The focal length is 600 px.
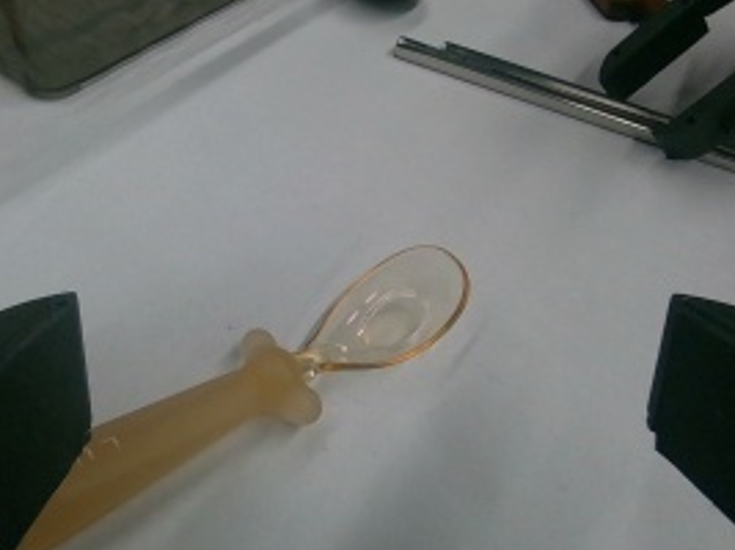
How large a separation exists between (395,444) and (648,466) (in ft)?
0.21

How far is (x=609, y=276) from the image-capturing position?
0.642 ft

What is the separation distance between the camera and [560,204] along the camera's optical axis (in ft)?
0.70

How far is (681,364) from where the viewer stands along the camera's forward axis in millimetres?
86

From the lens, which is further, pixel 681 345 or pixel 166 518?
pixel 166 518

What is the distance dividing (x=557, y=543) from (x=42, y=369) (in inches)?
4.68

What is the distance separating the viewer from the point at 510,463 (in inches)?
5.87

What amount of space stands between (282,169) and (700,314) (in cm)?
14.0

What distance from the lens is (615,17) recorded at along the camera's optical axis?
12.00 inches

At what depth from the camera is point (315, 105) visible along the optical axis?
0.722 feet

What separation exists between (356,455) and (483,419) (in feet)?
0.12

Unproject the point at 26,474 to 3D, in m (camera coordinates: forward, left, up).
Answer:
(0.068, 0.041, -0.024)

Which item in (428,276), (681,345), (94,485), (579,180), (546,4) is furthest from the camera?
(546,4)

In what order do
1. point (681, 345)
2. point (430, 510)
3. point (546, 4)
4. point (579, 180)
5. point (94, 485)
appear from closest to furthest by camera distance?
point (681, 345)
point (94, 485)
point (430, 510)
point (579, 180)
point (546, 4)

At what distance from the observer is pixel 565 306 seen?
0.18 m

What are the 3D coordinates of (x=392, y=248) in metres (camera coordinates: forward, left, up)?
(0.185, -0.007, 0.008)

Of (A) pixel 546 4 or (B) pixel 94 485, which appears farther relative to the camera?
(A) pixel 546 4

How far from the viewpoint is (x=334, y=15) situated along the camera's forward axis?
26.2 cm

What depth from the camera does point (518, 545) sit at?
0.14 m

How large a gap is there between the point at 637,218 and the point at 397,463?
0.427 ft

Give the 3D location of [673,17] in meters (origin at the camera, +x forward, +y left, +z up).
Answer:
(0.233, -0.114, 0.096)

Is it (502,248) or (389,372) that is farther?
(502,248)

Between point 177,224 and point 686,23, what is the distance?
204mm
